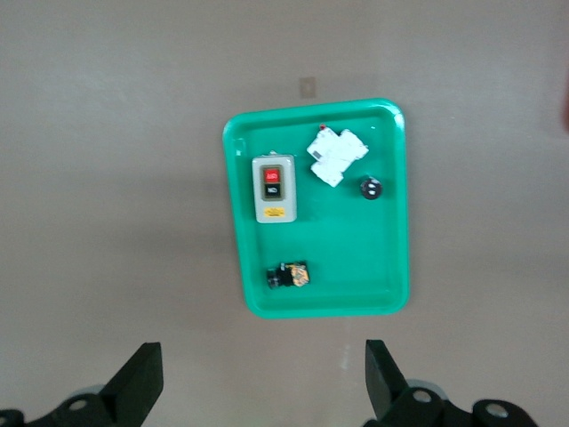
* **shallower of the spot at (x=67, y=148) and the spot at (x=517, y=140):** spot at (x=517, y=140)
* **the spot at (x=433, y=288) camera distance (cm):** 56.1
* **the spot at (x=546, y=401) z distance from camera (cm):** 58.3
